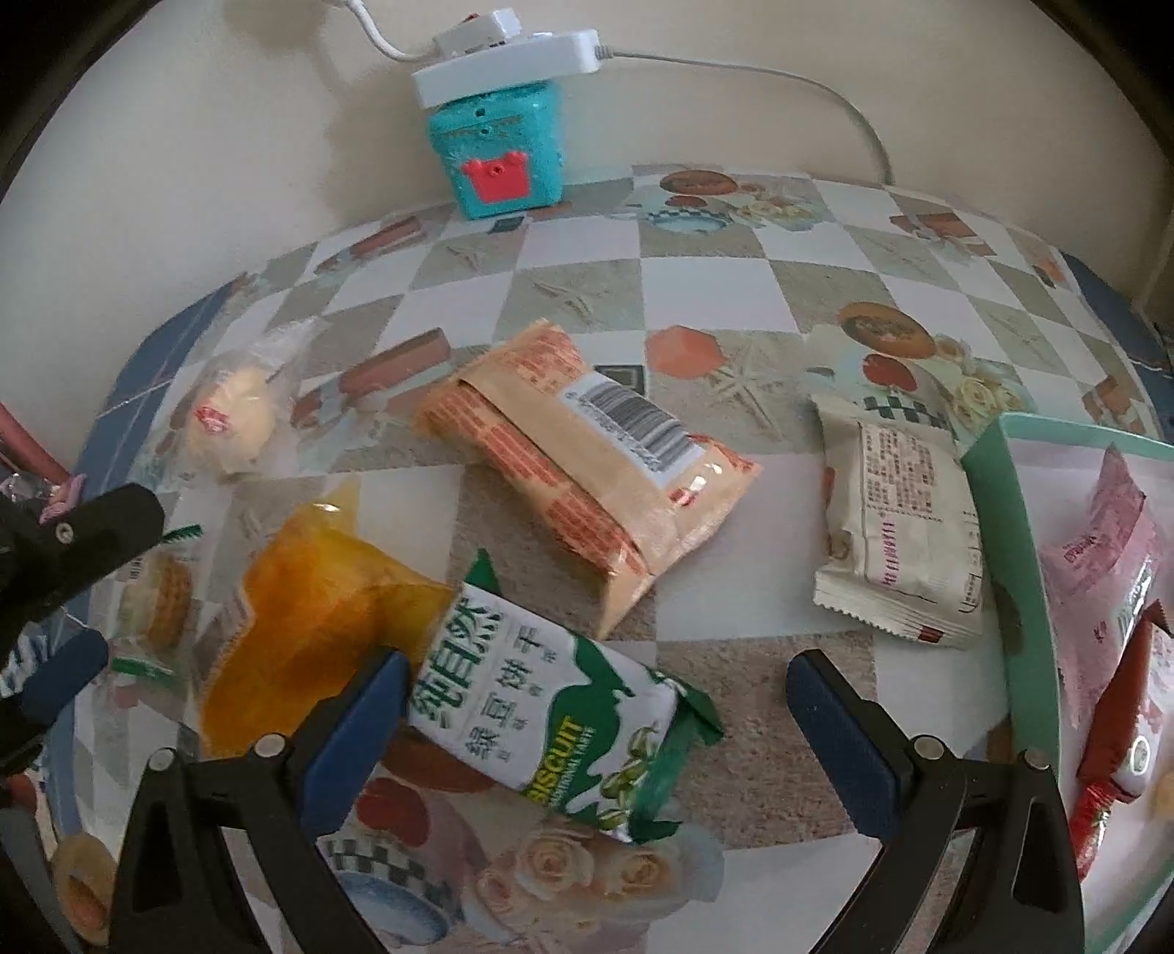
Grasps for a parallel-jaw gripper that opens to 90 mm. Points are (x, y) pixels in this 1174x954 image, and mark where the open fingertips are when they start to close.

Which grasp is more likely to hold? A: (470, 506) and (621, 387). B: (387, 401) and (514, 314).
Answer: A

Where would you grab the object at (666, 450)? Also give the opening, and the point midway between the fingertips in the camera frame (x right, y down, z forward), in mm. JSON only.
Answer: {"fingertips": [[453, 517], [654, 398]], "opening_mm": 78, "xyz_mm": [-12, -20, 144]}

